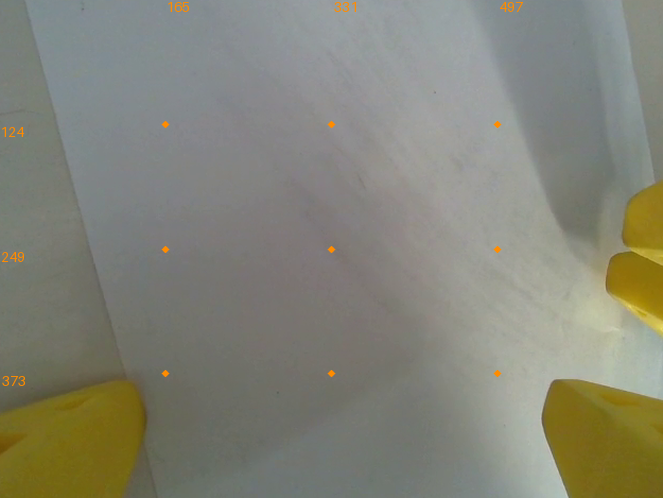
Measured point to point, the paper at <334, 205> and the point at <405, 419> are 6.7 centimetres apart.
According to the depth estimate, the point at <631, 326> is 16.7 centimetres from the camera.
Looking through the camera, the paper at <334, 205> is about 11.7 centimetres away.
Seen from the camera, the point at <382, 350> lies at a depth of 12.2 centimetres.
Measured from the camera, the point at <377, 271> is 12.2 centimetres away.
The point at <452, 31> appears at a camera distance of 13.5 centimetres.
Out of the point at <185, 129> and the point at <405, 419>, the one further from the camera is the point at <405, 419>.
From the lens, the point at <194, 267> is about 10.1 centimetres away.
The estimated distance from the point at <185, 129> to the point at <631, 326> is 18.2 centimetres.
